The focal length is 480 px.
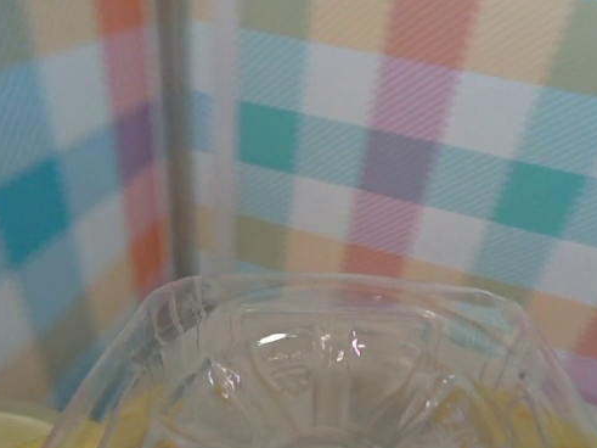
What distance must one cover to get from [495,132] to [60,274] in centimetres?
51.0

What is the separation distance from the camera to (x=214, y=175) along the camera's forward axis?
69.7 centimetres

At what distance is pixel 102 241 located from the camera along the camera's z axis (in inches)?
22.83

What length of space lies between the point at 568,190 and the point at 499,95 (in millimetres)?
144

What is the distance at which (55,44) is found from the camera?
0.434 meters

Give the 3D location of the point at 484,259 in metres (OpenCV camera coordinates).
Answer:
(0.251, 0.049, 0.633)

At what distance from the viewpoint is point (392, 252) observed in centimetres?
67.2

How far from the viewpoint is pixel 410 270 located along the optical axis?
677 millimetres

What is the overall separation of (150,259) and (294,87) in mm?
326

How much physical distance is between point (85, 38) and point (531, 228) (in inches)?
21.48

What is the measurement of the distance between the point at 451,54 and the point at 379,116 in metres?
0.106

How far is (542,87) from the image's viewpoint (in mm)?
509

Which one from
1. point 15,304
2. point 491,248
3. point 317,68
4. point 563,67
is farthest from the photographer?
point 491,248

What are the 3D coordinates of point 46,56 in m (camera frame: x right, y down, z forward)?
(-0.220, -0.146, 0.428)

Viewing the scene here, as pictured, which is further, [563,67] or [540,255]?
[540,255]

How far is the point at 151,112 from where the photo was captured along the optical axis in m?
0.613

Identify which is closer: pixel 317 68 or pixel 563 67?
pixel 563 67

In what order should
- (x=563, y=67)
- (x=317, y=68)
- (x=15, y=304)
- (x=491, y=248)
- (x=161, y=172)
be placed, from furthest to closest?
1. (x=161, y=172)
2. (x=491, y=248)
3. (x=317, y=68)
4. (x=563, y=67)
5. (x=15, y=304)

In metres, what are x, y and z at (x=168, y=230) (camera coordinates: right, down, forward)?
(-0.196, 0.011, 0.729)

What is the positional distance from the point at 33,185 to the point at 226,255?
0.356 metres

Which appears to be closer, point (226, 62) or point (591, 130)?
point (591, 130)

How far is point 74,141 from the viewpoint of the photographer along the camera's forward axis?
0.490 meters

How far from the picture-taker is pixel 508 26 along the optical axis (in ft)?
1.610
